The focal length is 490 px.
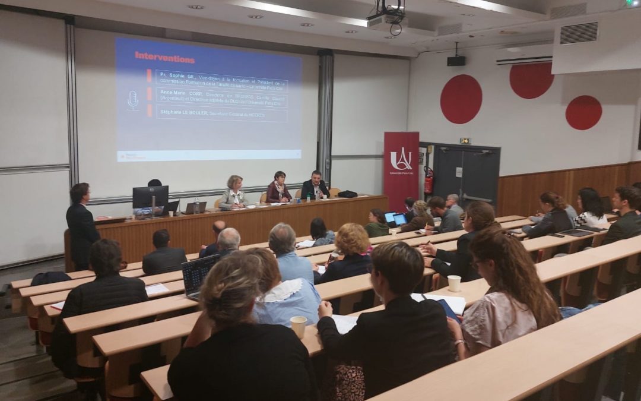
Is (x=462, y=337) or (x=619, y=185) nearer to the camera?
(x=462, y=337)

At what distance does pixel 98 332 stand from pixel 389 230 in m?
3.61

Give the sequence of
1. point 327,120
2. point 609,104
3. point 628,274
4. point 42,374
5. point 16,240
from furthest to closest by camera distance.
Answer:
point 327,120
point 609,104
point 16,240
point 628,274
point 42,374

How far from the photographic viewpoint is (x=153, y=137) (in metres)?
7.76

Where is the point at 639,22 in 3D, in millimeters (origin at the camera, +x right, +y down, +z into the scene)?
(4322, -2404, 6629)

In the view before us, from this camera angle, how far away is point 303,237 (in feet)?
20.5

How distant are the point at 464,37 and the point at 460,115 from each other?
62.1 inches

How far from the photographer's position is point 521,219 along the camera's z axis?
271 inches

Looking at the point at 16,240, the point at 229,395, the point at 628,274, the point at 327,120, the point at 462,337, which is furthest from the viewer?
the point at 327,120

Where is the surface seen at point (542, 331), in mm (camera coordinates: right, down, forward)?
(959, 568, 2117)

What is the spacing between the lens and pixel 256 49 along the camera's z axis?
8.65 meters

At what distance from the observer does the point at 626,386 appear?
8.60ft

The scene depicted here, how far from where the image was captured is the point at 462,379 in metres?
1.77

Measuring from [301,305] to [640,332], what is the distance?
1529mm

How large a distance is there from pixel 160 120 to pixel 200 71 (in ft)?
3.50

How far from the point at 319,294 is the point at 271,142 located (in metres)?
6.64

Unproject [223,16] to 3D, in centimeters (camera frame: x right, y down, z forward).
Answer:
(-145, -274, 730)

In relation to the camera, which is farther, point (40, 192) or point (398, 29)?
point (398, 29)

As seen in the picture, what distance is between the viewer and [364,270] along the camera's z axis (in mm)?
3459

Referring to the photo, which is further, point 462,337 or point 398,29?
point 398,29

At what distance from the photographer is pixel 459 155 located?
9.96m

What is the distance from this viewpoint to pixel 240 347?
157 centimetres

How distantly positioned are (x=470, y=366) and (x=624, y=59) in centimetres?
664
